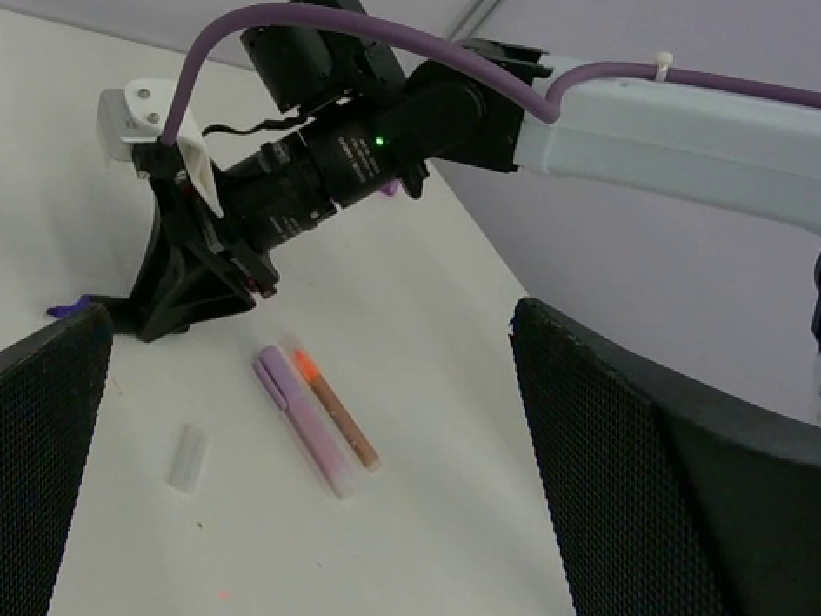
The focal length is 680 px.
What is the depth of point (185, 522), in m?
0.386
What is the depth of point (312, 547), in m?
0.422
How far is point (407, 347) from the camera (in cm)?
62.3
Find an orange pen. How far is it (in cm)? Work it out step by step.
Pixel: (298, 354)
Endpoints: (289, 341), (376, 469)
Size in pixels = sqrt((376 - 289)**2 + (469 - 341)**2) = 155 px
True size ~ 11.6 cm
Depth = focal length * true size / size in pixels = 680 * 11.6 / 155 = 50.9 cm
